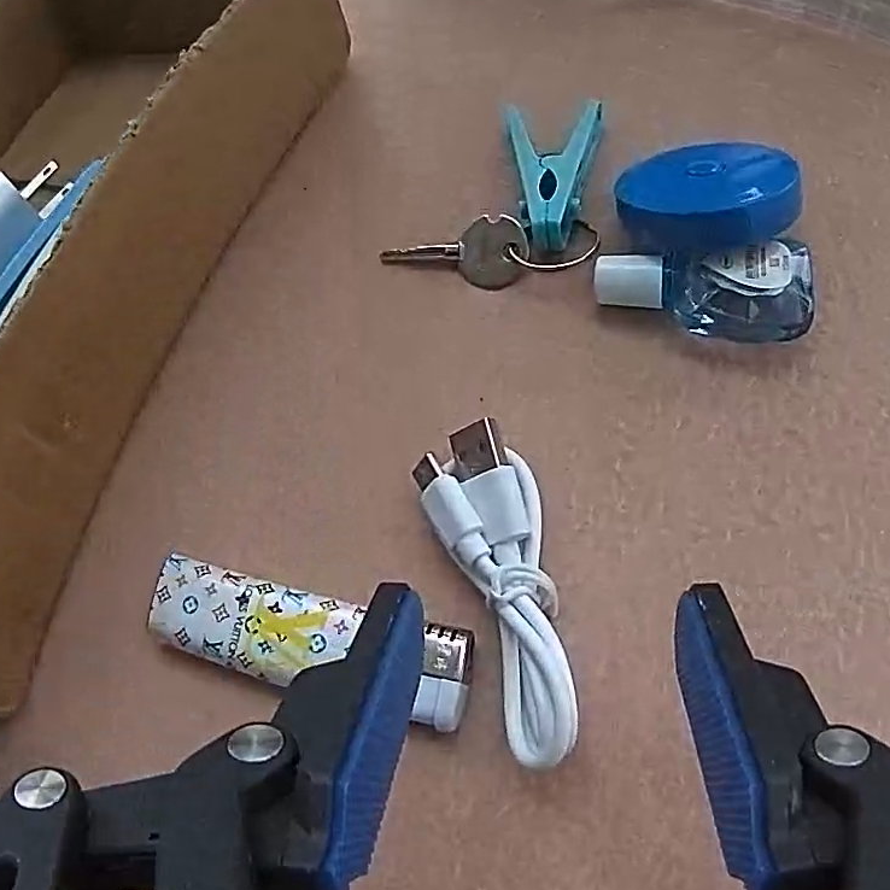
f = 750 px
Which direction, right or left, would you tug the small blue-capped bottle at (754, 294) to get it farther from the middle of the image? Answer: right
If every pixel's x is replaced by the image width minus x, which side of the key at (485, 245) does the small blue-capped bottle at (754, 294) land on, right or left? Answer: left
